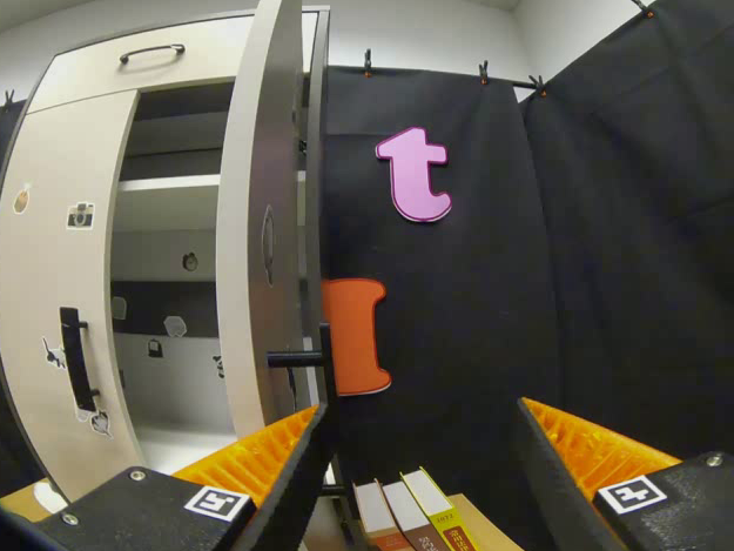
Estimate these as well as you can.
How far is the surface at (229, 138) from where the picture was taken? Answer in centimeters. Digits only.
16.6
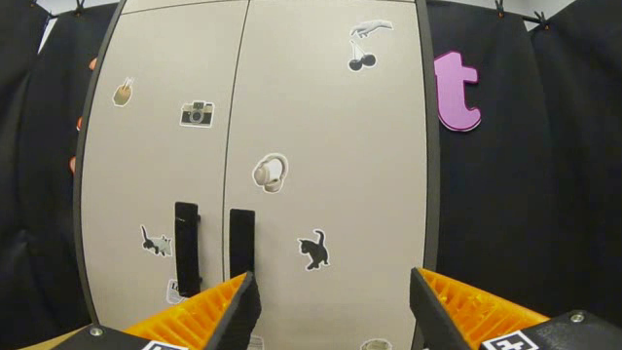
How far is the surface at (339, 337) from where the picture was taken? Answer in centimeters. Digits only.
37.4
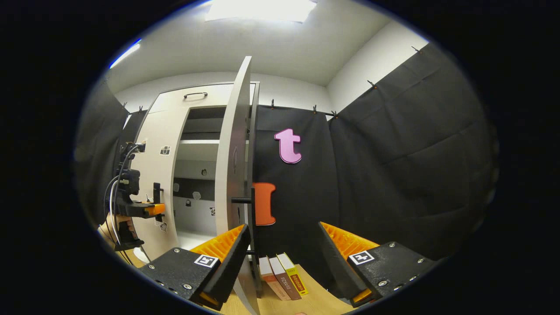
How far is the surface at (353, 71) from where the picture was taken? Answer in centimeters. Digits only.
116.8
